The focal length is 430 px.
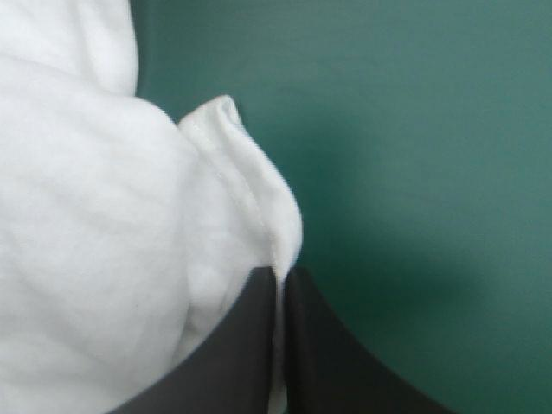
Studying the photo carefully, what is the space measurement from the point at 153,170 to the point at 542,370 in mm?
133

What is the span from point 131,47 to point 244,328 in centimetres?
9.4

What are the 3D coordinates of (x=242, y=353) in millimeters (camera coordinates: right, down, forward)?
(-6, 26, 78)

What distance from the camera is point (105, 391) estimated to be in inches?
5.39

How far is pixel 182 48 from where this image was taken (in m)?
0.130

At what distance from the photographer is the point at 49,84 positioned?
4.89 inches

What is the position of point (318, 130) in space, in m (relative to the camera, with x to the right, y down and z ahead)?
(0.013, -0.023, 0.131)

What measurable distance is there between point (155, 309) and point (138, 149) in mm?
48

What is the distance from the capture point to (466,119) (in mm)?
127

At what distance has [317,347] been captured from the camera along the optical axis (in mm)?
81

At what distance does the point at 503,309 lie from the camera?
133mm

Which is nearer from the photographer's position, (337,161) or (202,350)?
(202,350)

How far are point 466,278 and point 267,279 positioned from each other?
65mm

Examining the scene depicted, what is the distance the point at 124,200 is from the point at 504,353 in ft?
0.408

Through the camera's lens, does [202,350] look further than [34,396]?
No

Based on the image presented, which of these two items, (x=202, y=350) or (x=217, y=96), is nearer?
(x=202, y=350)

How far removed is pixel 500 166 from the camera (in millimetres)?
128

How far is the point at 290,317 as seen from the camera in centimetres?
9.8

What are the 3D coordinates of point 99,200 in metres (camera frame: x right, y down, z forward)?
(-0.052, -0.002, 0.125)

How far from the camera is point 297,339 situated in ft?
0.281

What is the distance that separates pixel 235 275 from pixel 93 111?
0.064 m
